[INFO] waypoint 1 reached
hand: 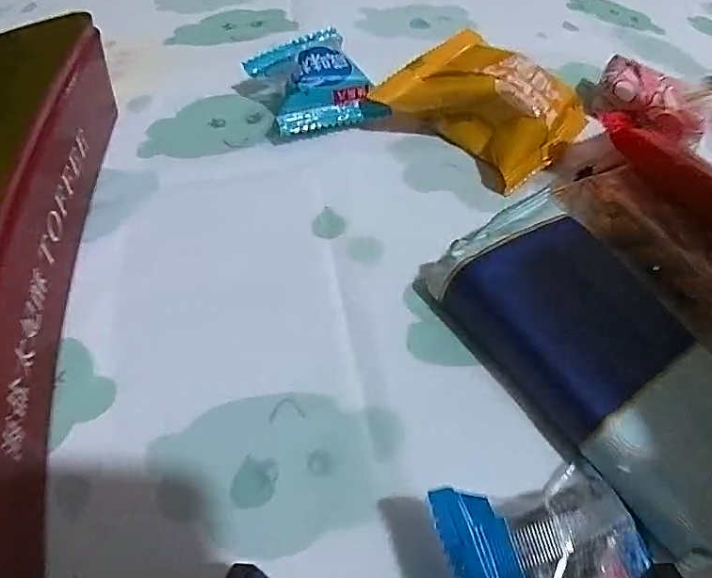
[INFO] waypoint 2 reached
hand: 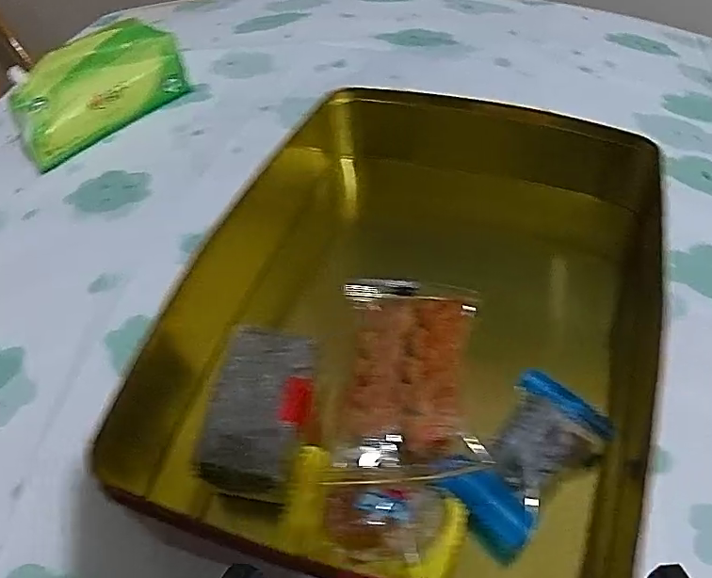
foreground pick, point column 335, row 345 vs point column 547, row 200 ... Point column 335, row 345.
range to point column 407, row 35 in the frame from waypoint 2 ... 19 in.
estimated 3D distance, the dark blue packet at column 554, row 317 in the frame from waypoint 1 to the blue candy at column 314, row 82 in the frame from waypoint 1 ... 5 in.
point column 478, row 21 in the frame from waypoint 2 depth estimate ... 19 in.
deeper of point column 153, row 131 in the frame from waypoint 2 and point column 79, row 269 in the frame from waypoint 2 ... Point column 153, row 131 in the frame from waypoint 2.
